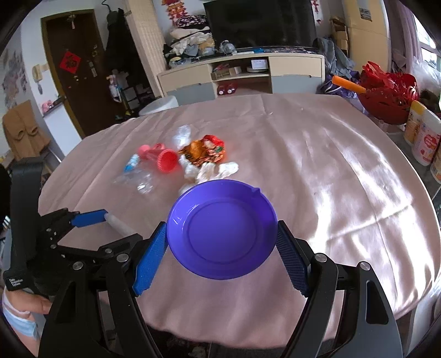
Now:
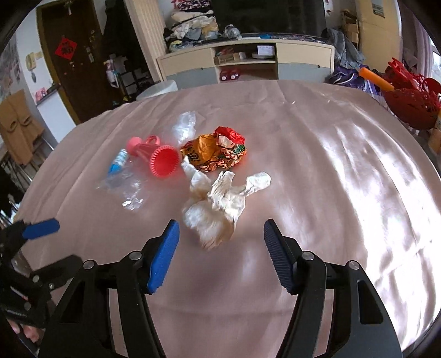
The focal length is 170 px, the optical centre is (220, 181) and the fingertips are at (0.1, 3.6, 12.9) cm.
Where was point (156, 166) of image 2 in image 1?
[162, 164]
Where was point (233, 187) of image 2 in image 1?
[213, 173]
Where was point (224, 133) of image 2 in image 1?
[209, 139]
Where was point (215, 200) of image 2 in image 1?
[201, 181]
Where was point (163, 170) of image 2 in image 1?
[167, 166]
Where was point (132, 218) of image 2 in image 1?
[143, 200]
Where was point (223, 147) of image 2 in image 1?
[207, 148]
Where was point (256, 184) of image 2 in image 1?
[227, 169]
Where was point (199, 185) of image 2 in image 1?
[191, 174]
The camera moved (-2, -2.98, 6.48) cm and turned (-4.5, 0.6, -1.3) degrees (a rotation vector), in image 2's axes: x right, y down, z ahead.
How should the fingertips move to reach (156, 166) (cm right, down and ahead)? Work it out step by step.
Same point in image 1: (162, 164)
Lens distortion: small
Corrected for the turn = (162, 164) rotated by (4.5, -0.6, 1.3) degrees = (160, 149)
Parallax in y = 149 - 166 = -17 px
Pixels from centre = 149 - 181 = -32 px
Depth = (focal length × move down - pixels from centre × move ahead) / parallax = (170 × (-2.98) - (-32) × 6.48) / (-17) = (-506.6 - (-207.36)) / (-17) = -299.24 / (-17) = 17.6 cm
Right of the camera ≈ -6.9 cm
Down from the camera ≈ -1.6 cm
Offset = (right, down, depth) - fingertips = (-6.9, -1.6, 17.6) - (0.1, 3.6, 12.9) = (-7.0, -5.2, 4.7) cm
Would closing now pinch that exact spot? no
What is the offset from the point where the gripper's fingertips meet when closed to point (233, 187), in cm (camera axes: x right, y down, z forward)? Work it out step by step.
Same point in image 1: (213, 173)
Lens distortion: small
Corrected for the turn = (213, 173) rotated by (4.5, -0.6, 1.3) degrees = (211, 159)
Parallax in y = 159 - 187 = -28 px
Pixels from centre = 159 - 181 = -22 px
Depth = (focal length × move down - pixels from centre × move ahead) / parallax = (170 × (-2.98) - (-22) × 6.48) / (-28) = (-506.6 - (-142.56)) / (-28) = -364.04 / (-28) = 13.0 cm
Right of the camera = (x - centre x) × depth / focal length = (233 - 220) × 13.0 / 170 = 1.0 cm
Down from the camera = (y - centre y) × depth / focal length = (187 - 181) × 13.0 / 170 = 0.5 cm
Offset = (right, down, depth) - fingertips = (1.0, 0.5, 13.0) - (0.1, 3.6, 12.9) = (0.9, -3.1, 0.1) cm
Would closing now pinch that exact spot? no
